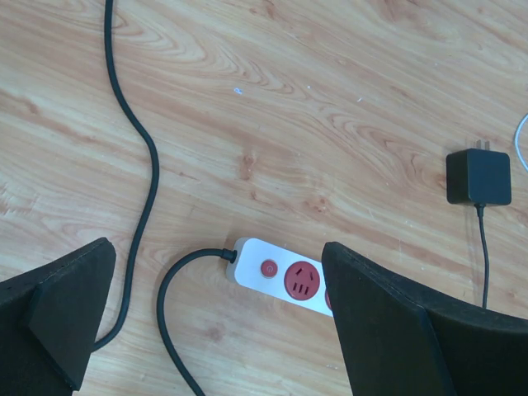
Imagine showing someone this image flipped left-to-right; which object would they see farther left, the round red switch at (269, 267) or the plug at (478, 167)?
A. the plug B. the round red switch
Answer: A
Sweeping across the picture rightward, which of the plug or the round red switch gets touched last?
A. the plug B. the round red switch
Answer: A
